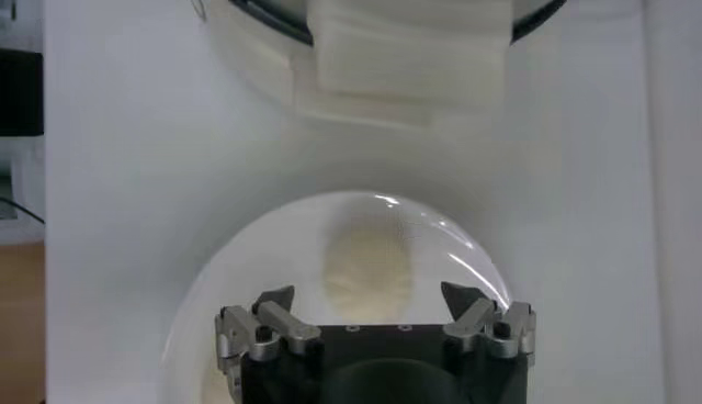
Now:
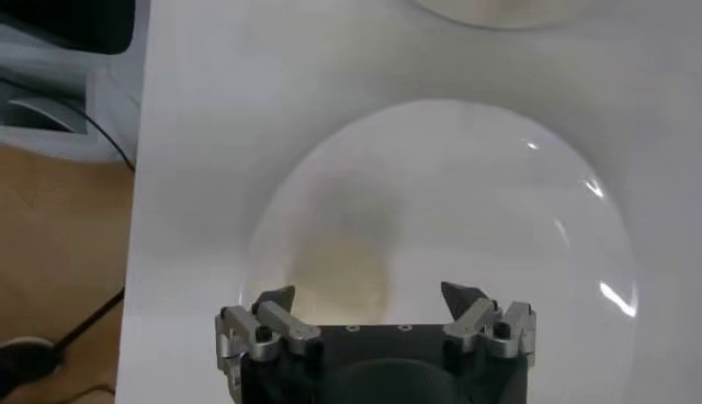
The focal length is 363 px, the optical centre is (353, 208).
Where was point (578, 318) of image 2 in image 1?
hidden
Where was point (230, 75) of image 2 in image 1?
[131, 192]
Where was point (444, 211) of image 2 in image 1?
[344, 287]
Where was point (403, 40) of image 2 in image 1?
[288, 139]
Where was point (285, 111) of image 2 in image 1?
[187, 218]
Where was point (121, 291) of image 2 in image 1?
hidden
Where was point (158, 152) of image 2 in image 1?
[67, 273]
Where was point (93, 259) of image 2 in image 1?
[40, 340]
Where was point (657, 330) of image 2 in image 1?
[550, 358]
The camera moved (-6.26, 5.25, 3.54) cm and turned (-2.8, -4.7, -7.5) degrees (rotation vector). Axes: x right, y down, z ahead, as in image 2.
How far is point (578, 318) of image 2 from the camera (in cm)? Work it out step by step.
Match in image 1: hidden, so can't triangulate
Depth ≈ 30.4 cm
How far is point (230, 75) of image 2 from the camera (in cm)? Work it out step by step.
Match in image 1: (131, 192)
Lens distortion: small
Without the rotation = (131, 192) rotated by (2.8, 4.7, 7.5) degrees = (174, 149)
Parallax in y = 149 - 75 = 74 px
Pixels from centre = 149 - 208 = -59 px
Depth = (focal length * move down - pixels from centre * move ahead) / parallax = (363 * 5.25 - (-59) * 3.54) / 74 = (1905.75 - (-208.86)) / 74 = 2114.61 / 74 = 28.6 cm
